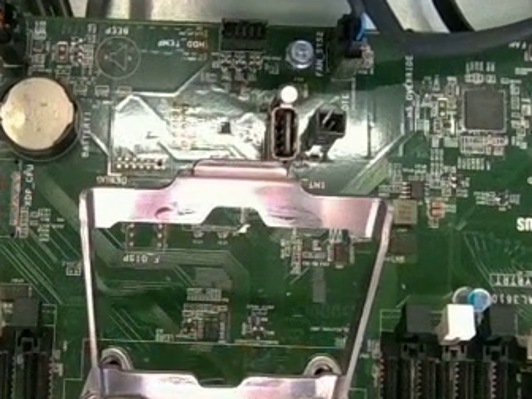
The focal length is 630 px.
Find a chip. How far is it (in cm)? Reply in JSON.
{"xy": [482, 103], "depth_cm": 17.3}
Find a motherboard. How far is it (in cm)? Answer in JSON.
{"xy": [521, 174], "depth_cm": 17.2}
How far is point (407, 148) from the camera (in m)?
0.17
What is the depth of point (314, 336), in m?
0.17
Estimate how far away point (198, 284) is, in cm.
16.8
